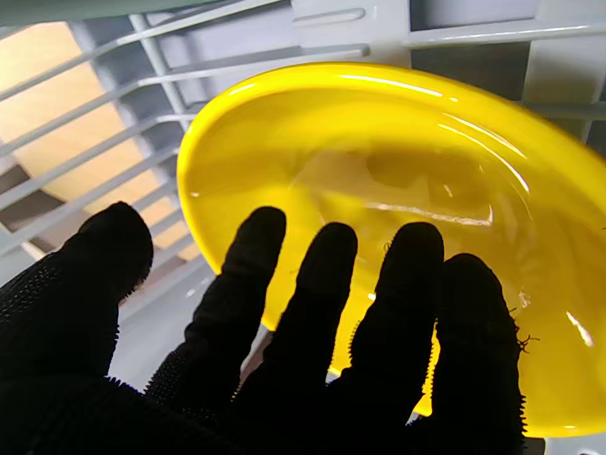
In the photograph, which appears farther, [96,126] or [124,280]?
[96,126]

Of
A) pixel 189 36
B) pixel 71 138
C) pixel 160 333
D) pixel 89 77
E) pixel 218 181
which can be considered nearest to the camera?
pixel 218 181

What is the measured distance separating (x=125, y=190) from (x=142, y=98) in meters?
0.333

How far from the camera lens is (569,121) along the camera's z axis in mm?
109

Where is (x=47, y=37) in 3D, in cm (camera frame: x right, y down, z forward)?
(-25.5, -19.0, 31.4)

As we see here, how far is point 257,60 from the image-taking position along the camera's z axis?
5.92 inches

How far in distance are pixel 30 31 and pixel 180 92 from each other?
28.8 centimetres

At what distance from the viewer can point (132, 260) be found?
7.7 centimetres

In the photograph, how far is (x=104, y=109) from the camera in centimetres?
34.9

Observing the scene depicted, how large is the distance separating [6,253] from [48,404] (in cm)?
17.6

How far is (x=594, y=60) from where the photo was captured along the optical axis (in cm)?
9.8

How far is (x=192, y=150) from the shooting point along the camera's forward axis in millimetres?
120

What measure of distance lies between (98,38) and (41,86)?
0.344 m

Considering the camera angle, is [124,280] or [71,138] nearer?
[124,280]

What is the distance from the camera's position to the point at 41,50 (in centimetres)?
33.5

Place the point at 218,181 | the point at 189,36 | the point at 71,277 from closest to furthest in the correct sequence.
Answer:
the point at 71,277
the point at 218,181
the point at 189,36

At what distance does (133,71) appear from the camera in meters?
0.174

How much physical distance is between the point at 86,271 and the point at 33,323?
0.56 inches

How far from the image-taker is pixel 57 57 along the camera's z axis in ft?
1.075

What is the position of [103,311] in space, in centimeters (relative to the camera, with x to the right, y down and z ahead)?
(-4.1, 1.7, 6.5)

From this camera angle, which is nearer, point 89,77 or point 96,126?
point 89,77

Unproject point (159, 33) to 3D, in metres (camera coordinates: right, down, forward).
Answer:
(-0.070, -0.095, 0.162)
